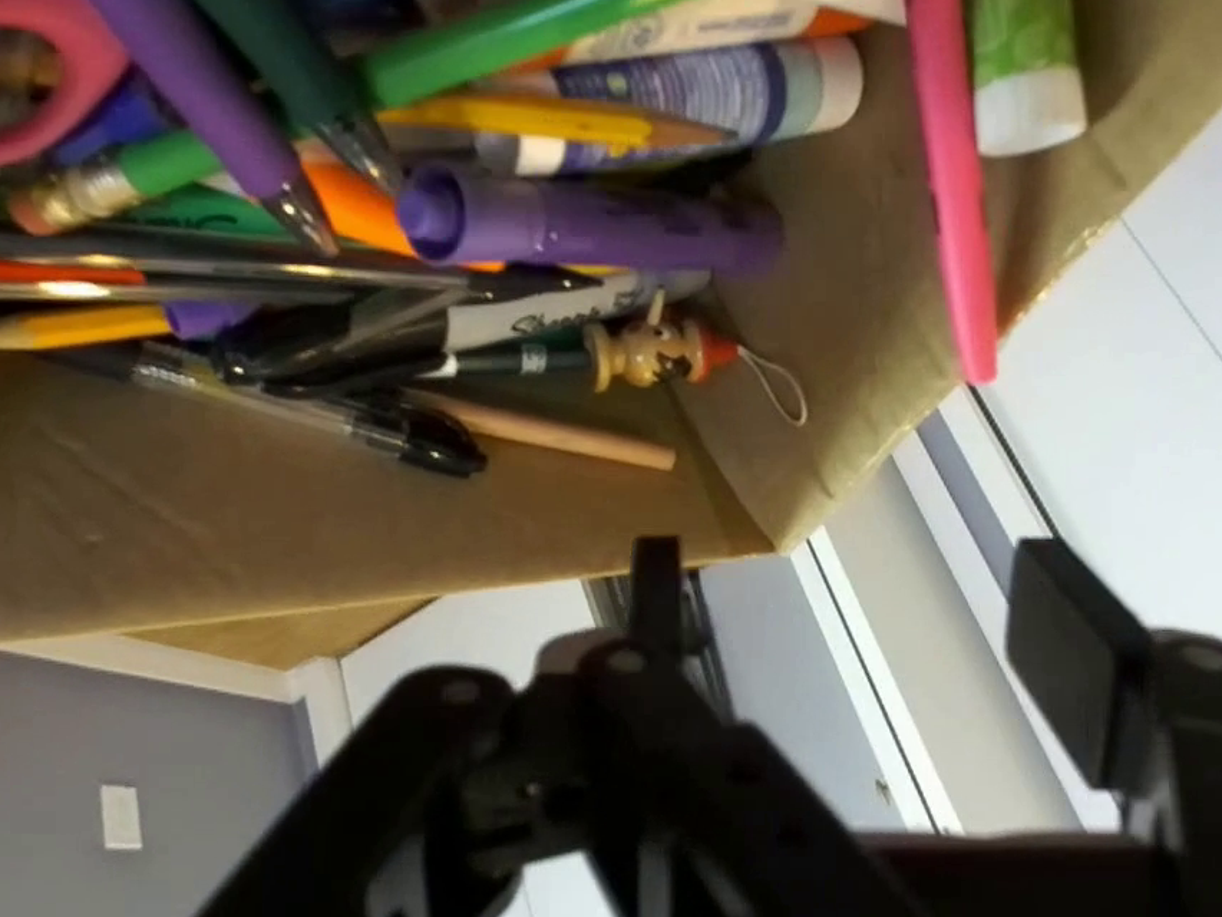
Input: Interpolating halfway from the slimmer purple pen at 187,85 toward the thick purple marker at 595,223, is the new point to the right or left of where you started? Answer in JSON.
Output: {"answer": "right"}
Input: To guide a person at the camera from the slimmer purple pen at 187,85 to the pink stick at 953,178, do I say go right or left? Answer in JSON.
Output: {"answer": "right"}
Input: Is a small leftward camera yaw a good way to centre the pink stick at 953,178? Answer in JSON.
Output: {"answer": "no"}
